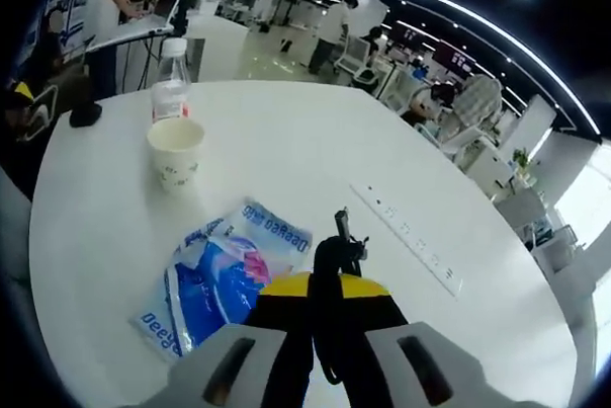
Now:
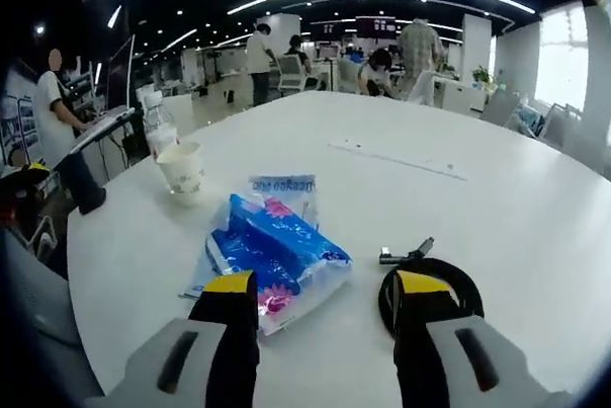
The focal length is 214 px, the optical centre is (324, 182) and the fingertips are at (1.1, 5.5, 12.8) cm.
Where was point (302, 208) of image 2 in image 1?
[284, 273]
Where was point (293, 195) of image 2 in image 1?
[281, 247]
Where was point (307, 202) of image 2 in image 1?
[291, 266]
